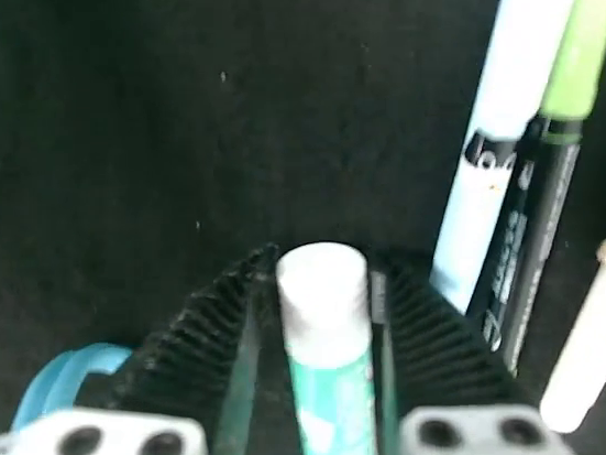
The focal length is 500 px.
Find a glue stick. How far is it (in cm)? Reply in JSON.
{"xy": [320, 274], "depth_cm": 12.1}
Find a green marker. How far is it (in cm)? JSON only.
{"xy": [570, 96], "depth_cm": 10.1}
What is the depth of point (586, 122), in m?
0.110
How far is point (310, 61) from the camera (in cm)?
10.7
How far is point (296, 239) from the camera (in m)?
0.132
